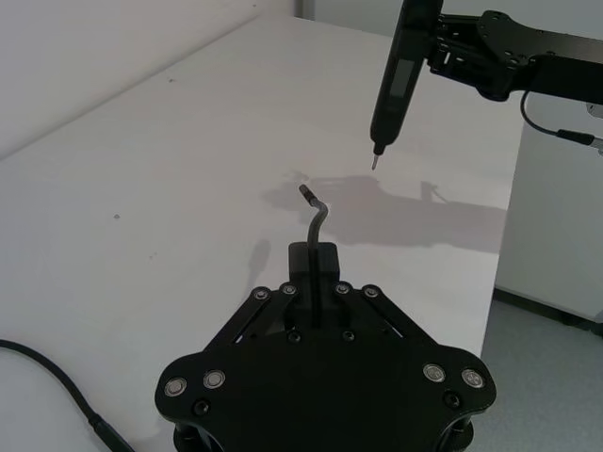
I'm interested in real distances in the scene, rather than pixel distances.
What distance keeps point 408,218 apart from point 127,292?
10.46 inches

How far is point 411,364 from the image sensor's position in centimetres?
10.6

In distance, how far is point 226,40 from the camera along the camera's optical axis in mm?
705

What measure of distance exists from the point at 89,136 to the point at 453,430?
1.598 feet

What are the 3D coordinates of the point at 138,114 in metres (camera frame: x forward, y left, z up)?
(0.495, 0.219, 0.152)

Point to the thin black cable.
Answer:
[319, 221]

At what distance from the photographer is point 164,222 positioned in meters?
0.359

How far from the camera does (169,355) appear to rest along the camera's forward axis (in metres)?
0.262

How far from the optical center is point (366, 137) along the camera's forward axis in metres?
0.480

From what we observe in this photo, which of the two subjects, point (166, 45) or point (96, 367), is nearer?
point (96, 367)

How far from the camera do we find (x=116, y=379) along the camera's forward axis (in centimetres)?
24.4

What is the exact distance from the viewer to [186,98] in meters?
0.540

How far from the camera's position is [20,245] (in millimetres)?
314

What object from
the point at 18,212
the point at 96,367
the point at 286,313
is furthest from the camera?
the point at 18,212

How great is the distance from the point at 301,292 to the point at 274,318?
0.70 inches

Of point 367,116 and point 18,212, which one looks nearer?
point 18,212

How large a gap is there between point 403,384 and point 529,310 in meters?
1.194

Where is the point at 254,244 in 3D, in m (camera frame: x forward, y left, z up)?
(0.344, 0.042, -0.015)
